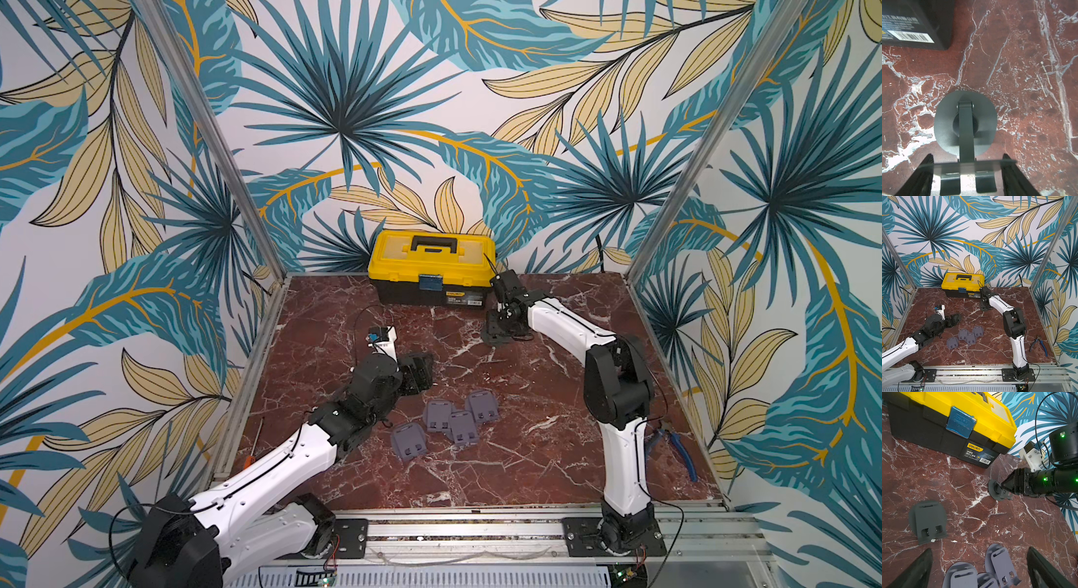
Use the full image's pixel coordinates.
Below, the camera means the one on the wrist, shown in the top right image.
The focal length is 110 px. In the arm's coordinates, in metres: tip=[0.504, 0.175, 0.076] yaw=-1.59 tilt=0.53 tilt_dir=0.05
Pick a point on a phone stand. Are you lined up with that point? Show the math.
Phone stand: pixel (948, 128)
Where the gripper would land: (967, 152)
Error right in the picture ≈ -0.027 m
Error up in the picture ≈ 0.013 m
Picture right, in the arm's axes = (cos(yaw), sin(yaw)) = (cos(-1.59), sin(-1.59)) = (-0.019, -1.000)
Picture up, in the arm's axes = (-sin(yaw), cos(yaw)) = (1.000, -0.019)
Move = error right × picture right + error up × picture up = -0.027 × (-0.019, -1.000) + 0.013 × (1.000, -0.019) = (0.014, 0.027) m
Goal = tip + move = (0.504, 0.175) + (0.014, 0.027) = (0.518, 0.202) m
Length of the move = √(0.014² + 0.027²) = 0.030 m
Lined up (within 0.02 m)? 0.030 ≥ 0.02, so no
